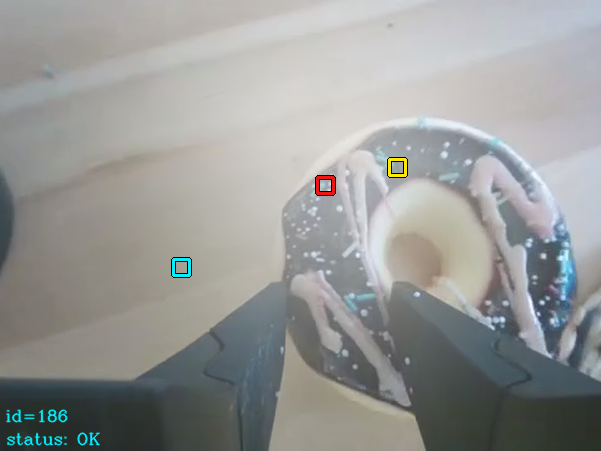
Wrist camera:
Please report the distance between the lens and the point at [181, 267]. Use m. Approximately 0.130 m.
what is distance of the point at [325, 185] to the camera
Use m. Close to 0.110 m.
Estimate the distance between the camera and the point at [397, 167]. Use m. It's roughly 0.112 m from the lens.
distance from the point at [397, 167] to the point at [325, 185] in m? roughly 0.021 m
